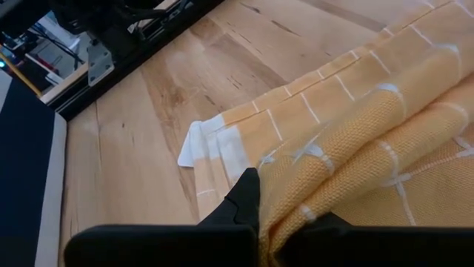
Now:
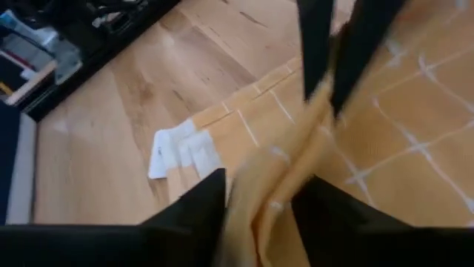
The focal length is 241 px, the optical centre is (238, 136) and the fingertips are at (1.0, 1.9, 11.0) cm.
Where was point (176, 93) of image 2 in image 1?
[208, 97]
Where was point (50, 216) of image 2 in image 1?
[81, 209]
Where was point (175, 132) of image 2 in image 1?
[205, 125]
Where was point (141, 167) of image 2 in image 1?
[172, 167]
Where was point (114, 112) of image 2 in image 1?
[144, 114]
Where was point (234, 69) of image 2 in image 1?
[268, 76]
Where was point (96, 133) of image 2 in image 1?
[127, 133]
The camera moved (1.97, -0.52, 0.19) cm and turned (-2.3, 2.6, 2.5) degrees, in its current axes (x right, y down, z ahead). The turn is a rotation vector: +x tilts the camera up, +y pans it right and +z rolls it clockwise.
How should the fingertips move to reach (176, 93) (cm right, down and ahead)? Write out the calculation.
In image 1: (208, 97)
Lens distortion: small
Without the rotation = (208, 97) rotated by (2.3, -2.6, -2.5) degrees = (195, 88)
Disparity in x = 195 - 176 = 19 px
Pixels from centre = 195 - 238 = -43 px
Depth = (focal length * move right - pixels from centre * move ahead) / disparity = (241 * 1.97 - (-43) * 0.19) / 19 = (474.77 - (-8.17)) / 19 = 482.94 / 19 = 25.4 cm
Right of the camera = (x - centre x) * depth / focal length = (176 - 238) * 25.4 / 241 = -6.5 cm
Down from the camera = (y - centre y) * depth / focal length = (93 - 136) * 25.4 / 241 = -4.5 cm
Offset = (right, down, depth) - fingertips = (-6.5, -4.5, 25.4) - (1.0, 1.9, 11.0) = (-7.5, -6.4, 14.4) cm
Between the fingers? no
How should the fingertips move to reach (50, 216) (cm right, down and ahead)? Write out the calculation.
In image 1: (81, 209)
Lens distortion: small
Without the rotation = (81, 209) rotated by (2.3, -2.6, -2.5) degrees = (70, 208)
Disparity in x = 70 - 50 = 20 px
Pixels from centre = 70 - 238 = -168 px
Depth = (focal length * move right - pixels from centre * move ahead) / disparity = (241 * 1.97 - (-168) * 0.19) / 20 = (474.77 - (-31.92)) / 20 = 506.69 / 20 = 25.3 cm
Right of the camera ~ -20.1 cm
Down from the camera ~ 8.6 cm
Offset = (right, down, depth) - fingertips = (-20.1, 8.6, 25.3) - (1.0, 1.9, 11.0) = (-21.1, 6.7, 14.3) cm
Between the fingers? no
